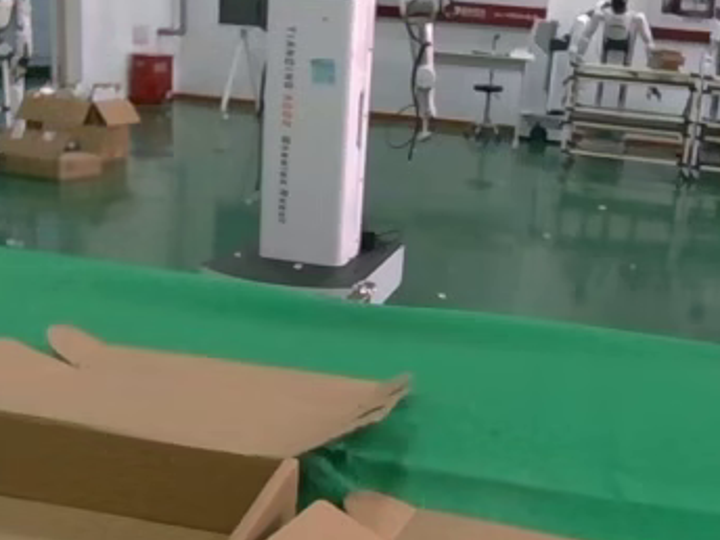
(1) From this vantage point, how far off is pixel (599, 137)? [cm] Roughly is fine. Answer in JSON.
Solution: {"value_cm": 606}
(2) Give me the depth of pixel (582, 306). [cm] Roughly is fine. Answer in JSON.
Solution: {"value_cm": 323}
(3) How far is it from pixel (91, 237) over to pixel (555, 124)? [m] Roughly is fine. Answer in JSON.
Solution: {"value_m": 3.78}
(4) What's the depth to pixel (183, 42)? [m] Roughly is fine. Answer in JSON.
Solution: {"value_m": 7.21}
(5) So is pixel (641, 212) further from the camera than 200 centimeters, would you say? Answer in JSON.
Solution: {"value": true}
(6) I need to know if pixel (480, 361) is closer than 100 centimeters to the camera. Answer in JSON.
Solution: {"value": true}
